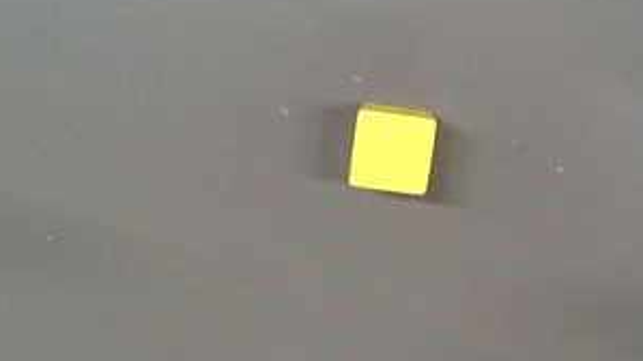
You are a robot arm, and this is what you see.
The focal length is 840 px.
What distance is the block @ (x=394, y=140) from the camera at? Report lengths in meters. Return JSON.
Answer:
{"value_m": 0.521}
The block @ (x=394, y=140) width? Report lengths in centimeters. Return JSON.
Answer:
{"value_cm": 5.0}
